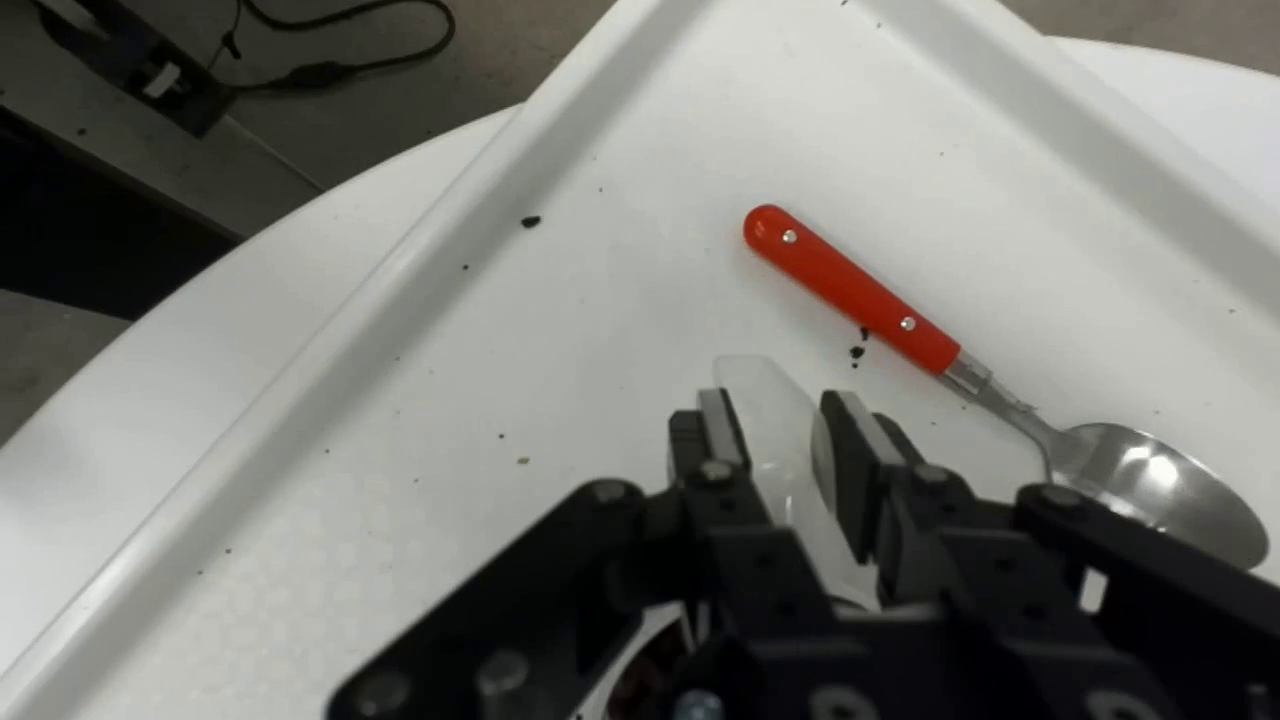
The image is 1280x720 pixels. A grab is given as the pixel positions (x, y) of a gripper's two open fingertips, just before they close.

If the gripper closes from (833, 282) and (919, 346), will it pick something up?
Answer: No

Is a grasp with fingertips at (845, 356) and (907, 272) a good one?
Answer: Yes

